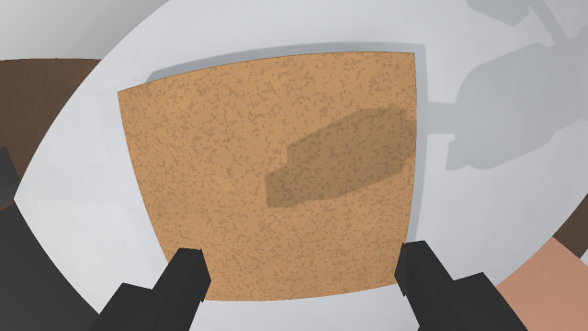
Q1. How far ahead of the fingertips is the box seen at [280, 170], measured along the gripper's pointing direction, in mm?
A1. 60 mm

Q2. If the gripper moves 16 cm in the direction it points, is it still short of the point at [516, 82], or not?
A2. no

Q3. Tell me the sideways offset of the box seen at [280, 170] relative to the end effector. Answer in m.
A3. left by 0.014 m

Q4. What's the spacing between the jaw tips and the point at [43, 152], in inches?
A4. 13.1 in

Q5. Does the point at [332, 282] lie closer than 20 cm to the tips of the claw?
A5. yes

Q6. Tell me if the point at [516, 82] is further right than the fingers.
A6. yes

